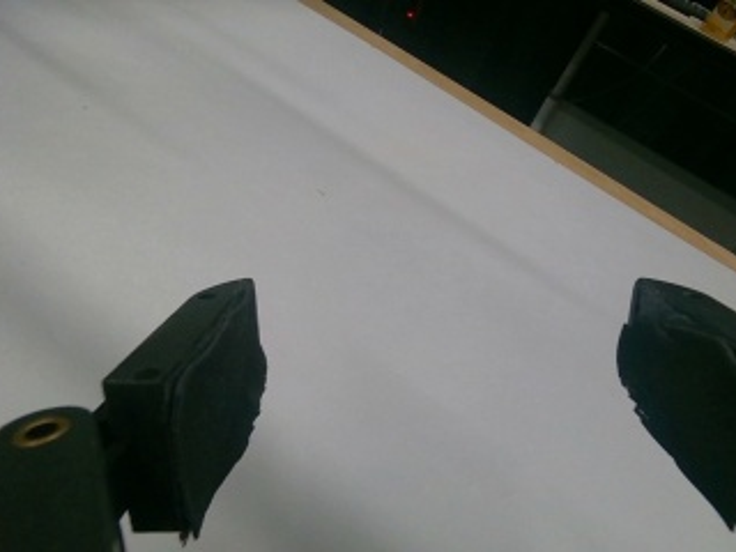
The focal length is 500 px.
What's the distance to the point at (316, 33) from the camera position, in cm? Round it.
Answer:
44cm
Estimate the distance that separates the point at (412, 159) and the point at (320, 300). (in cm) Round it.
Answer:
16cm
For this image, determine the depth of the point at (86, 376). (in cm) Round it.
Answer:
16cm
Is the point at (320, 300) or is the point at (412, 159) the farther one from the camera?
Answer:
the point at (412, 159)
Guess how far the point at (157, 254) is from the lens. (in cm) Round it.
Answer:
20cm
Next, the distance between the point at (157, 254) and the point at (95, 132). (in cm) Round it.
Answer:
9cm
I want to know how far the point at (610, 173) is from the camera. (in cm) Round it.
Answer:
158cm
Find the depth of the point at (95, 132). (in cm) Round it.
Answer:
24cm
